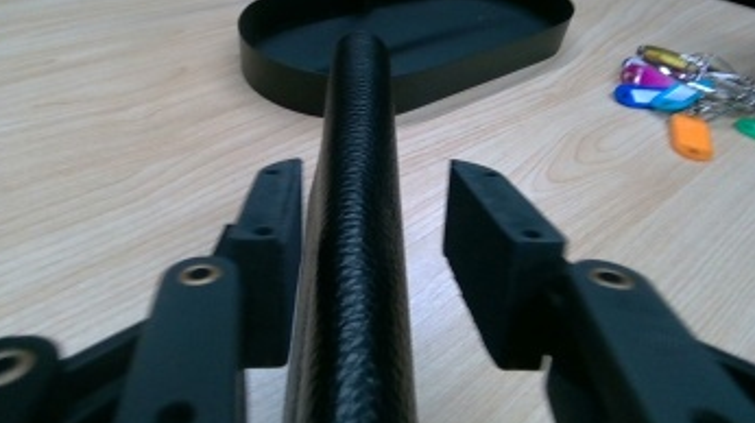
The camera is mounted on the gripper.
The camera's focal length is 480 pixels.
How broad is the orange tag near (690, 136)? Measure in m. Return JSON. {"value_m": 0.025}
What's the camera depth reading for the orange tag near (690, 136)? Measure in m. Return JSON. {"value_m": 0.295}
